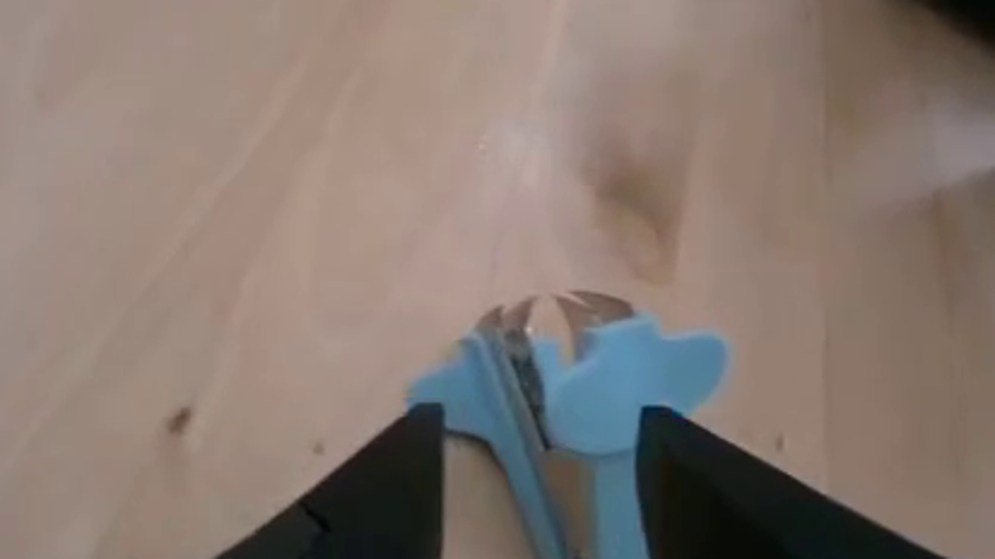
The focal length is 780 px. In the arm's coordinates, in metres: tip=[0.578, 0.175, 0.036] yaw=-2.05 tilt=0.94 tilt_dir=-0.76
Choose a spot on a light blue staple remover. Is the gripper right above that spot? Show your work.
Light blue staple remover: at (569, 413)
Spot straight below the gripper: (447, 523)
Error right in the image ~ 0.016 m
Error up in the image ~ 0.017 m
Image right, in the arm's axes = (cos(yaw), sin(yaw)) = (cos(-2.05), sin(-2.05)) = (-0.461, -0.887)
Image up, in the arm's axes = (-sin(yaw), cos(yaw)) = (0.887, -0.461)
Move = error right * image right + error up * image up = 0.016 * (-0.461, -0.887) + 0.017 * (0.887, -0.461) = (0.008, -0.022) m
Target = tip + move = (0.578, 0.175) + (0.008, -0.022) = (0.586, 0.153) m
Distance to move = sqrt(0.008**2 + (-0.022)**2) = 0.023 m
Lined up (within 0.02 m)? 0.023 >= 0.02, so no
